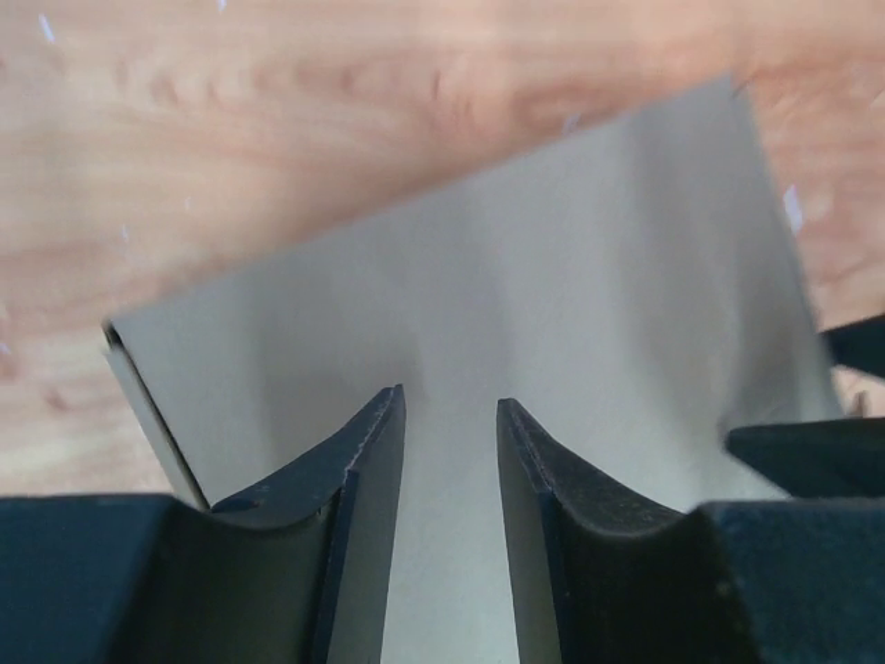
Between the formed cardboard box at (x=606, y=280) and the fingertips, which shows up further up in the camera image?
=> In the camera image, the formed cardboard box at (x=606, y=280) appears further up.
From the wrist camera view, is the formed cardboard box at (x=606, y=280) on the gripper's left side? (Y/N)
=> N
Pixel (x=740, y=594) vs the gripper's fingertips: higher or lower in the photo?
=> Pixel (x=740, y=594) is lower in the photo.
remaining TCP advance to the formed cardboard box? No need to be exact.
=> Depth-wise, along the approach, the formed cardboard box lies in front of the fingers by 7cm.
